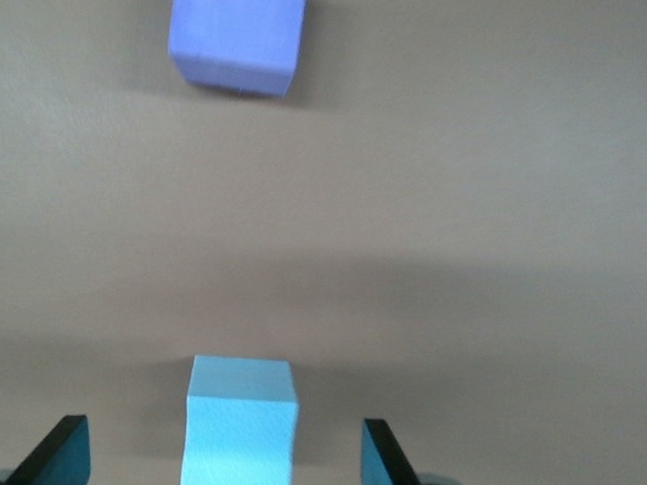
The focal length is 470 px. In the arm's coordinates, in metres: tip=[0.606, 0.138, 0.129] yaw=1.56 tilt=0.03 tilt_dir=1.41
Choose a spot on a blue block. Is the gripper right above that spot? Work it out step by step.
Blue block: pixel (242, 405)
Spot straight below the gripper: (234, 326)
Gap right in the image ≈ 0.004 m
Gap up in the image ≈ -0.027 m
Image right, in the arm's axes = (cos(yaw), sin(yaw)) = (cos(1.56), sin(1.56)) = (0.011, 1.000)
Image up, in the arm's axes = (-sin(yaw), cos(yaw)) = (-1.000, 0.011)
Move = gap right × image right + gap up × image up = 0.004 × (0.011, 1.000) + (-0.027) × (-1.000, 0.011) = (0.027, 0.004) m
Target = tip + move = (0.606, 0.138) + (0.027, 0.004) = (0.633, 0.142) m
Distance to move = √(0.027² + 0.004²) = 0.027 m
Lined up (within 0.02 m)? 0.027 ≥ 0.02, so no
